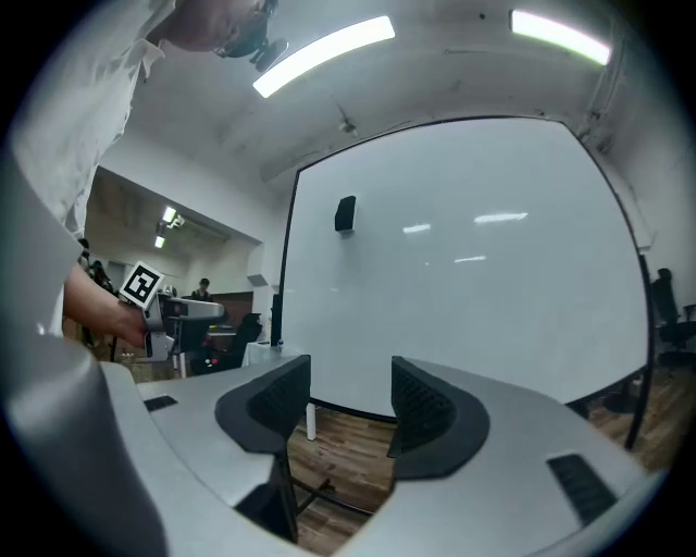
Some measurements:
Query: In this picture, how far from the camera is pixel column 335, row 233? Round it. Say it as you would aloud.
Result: fifty centimetres
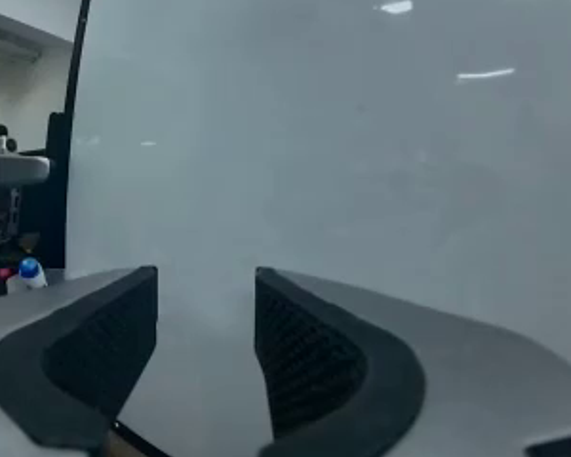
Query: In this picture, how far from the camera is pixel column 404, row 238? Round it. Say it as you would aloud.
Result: fourteen centimetres
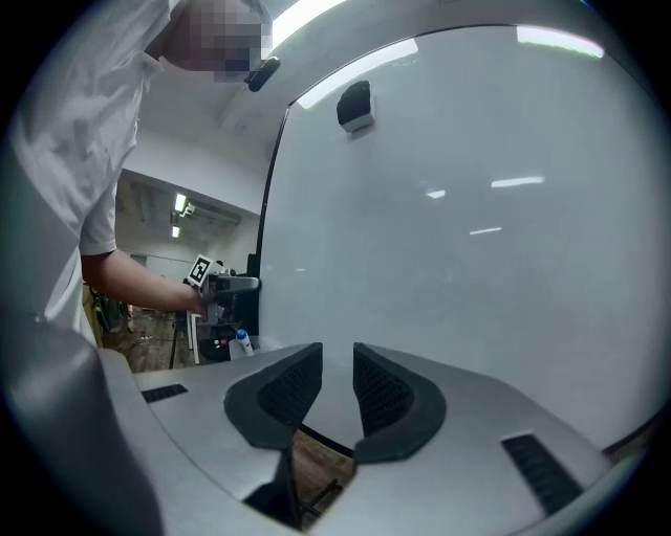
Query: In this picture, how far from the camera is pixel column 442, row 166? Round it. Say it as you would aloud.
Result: fourteen centimetres
